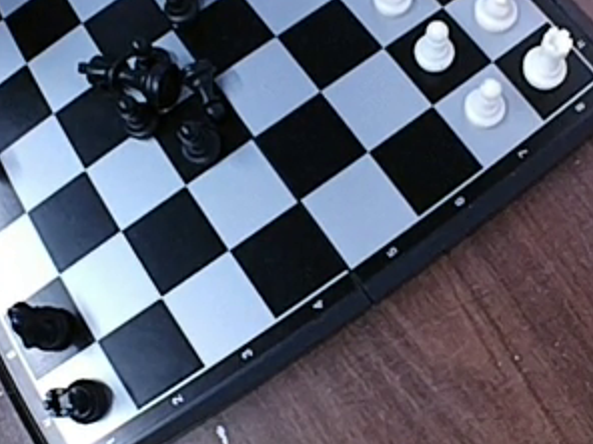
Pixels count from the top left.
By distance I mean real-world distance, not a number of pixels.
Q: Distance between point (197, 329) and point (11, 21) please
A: The segment joining point (197, 329) and point (11, 21) has a length of 171 millimeters.
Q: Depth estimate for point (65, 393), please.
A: Point (65, 393) sits 227 millimeters from the camera.
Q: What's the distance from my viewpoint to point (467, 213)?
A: Point (467, 213) lies at roughly 249 millimeters from the camera.
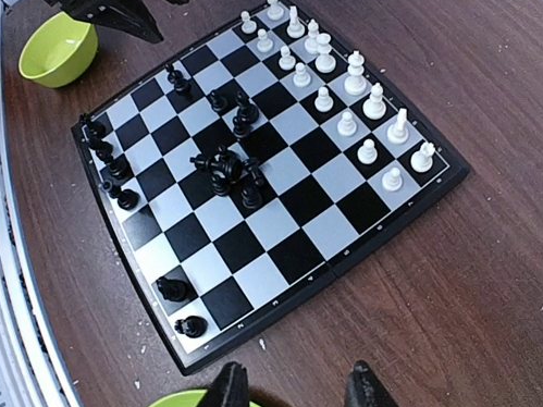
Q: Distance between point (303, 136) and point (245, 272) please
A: The segment joining point (303, 136) and point (245, 272) has a length of 121 millimeters.
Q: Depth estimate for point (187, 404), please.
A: Point (187, 404) sits 254 millimeters from the camera.
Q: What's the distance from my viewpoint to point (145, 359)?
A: Point (145, 359) lies at roughly 284 millimeters from the camera.
